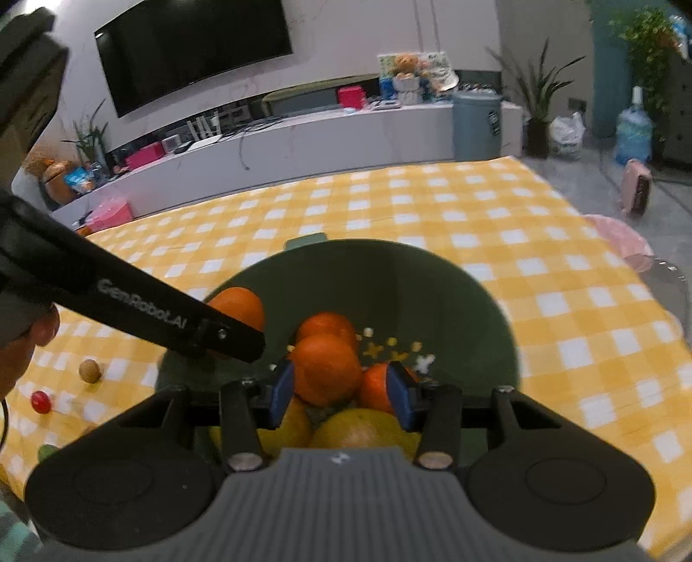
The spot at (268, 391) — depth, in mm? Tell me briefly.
The z-distance from the camera to the spot at (268, 391) is 100 mm.
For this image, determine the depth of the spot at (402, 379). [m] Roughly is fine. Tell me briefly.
The spot at (402, 379) lies at roughly 0.11 m from the camera.
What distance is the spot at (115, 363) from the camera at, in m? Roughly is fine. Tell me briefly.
The distance between the lens and the spot at (115, 363) is 0.28 m.
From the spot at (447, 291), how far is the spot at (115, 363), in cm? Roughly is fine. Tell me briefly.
The distance from the spot at (447, 291) to the spot at (115, 363) is 33 cm.
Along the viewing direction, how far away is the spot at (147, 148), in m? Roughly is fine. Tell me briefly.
Seen from the camera, the spot at (147, 148) lies at a depth of 1.68 m.
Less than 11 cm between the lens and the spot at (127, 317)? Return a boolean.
true
